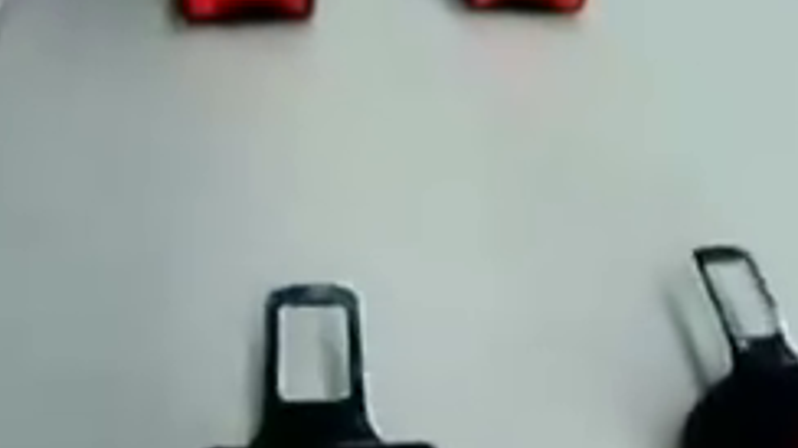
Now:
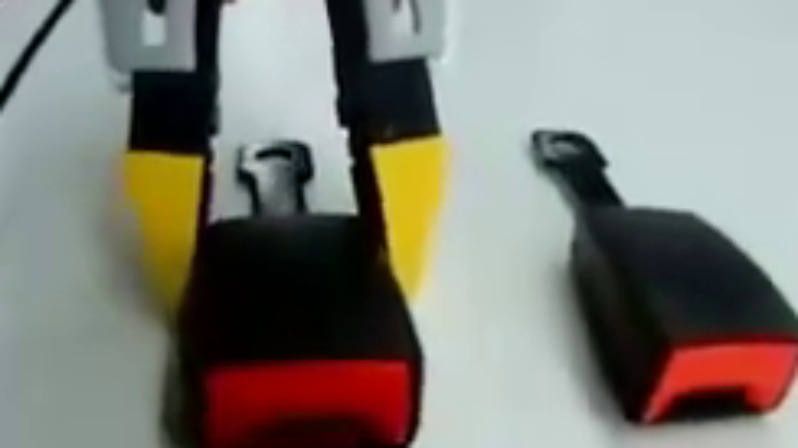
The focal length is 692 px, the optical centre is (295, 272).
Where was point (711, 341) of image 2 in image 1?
out of view
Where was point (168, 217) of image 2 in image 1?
out of view
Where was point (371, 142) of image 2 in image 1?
out of view
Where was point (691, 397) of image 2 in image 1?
out of view
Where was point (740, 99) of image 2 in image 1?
out of view
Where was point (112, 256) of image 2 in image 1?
out of view
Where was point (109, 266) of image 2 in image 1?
out of view
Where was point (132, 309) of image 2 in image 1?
out of view
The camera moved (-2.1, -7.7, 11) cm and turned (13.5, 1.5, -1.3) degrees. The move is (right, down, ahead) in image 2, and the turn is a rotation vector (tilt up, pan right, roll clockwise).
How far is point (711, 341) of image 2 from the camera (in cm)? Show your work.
Match in image 1: out of view, so can't triangulate
Estimated depth ≈ 14.1 cm
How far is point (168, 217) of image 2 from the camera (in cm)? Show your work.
Match in image 1: out of view, so can't triangulate
Estimated depth ≈ 17.8 cm
